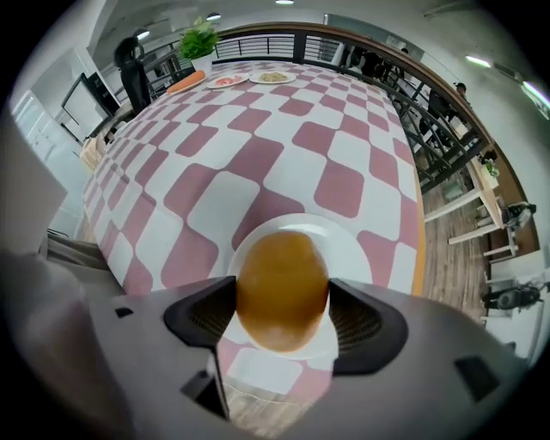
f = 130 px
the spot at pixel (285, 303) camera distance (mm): 58
